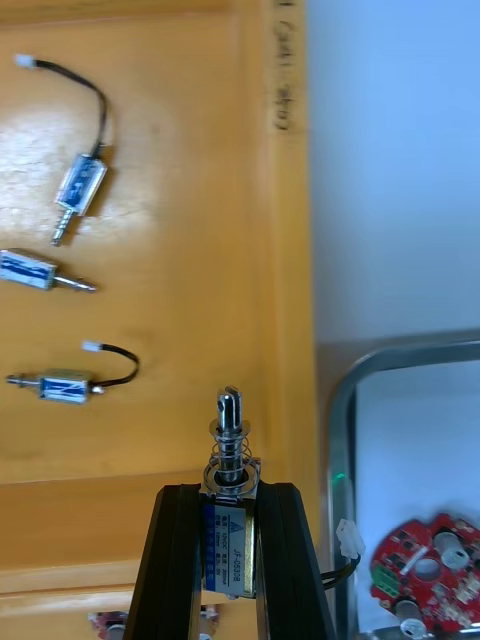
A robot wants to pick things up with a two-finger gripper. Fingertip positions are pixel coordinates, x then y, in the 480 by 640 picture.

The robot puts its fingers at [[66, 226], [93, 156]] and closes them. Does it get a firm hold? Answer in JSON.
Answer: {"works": false, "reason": "too_narrow"}

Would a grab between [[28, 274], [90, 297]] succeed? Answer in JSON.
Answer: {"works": false, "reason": "misses"}

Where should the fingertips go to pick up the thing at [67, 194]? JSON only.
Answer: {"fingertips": [[50, 178], [111, 214]]}

